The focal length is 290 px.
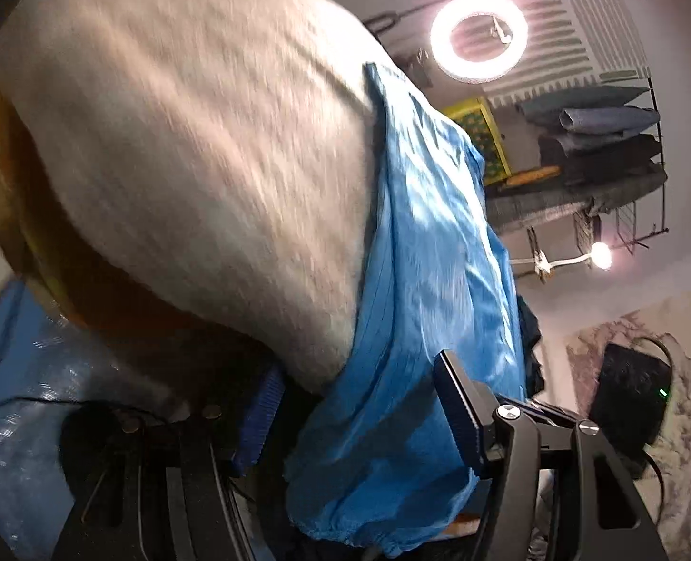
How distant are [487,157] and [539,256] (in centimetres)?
57.9

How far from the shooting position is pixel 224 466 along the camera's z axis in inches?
2.49

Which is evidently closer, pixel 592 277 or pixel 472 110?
pixel 472 110

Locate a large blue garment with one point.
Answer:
(429,273)

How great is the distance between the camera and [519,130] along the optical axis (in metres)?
1.111

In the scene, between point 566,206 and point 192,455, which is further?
point 566,206

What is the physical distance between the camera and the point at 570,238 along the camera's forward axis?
1344mm

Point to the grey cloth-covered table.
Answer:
(191, 160)

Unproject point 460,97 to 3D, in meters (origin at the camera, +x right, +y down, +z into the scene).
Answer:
(0.476, -0.773, 0.990)

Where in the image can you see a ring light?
(479, 35)

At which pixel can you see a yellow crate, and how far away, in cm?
(477, 135), 98.6 cm

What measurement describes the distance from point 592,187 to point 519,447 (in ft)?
4.225

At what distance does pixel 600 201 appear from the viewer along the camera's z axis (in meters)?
0.819

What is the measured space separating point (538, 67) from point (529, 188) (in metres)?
0.540

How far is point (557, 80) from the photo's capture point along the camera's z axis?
0.741 metres

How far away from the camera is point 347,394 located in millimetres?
113

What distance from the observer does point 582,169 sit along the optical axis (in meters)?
0.787

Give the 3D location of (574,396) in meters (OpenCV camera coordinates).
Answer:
(1.183, 0.607, 1.092)

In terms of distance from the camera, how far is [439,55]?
0.530m

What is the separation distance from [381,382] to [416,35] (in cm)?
130.2

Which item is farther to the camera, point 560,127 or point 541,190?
point 541,190
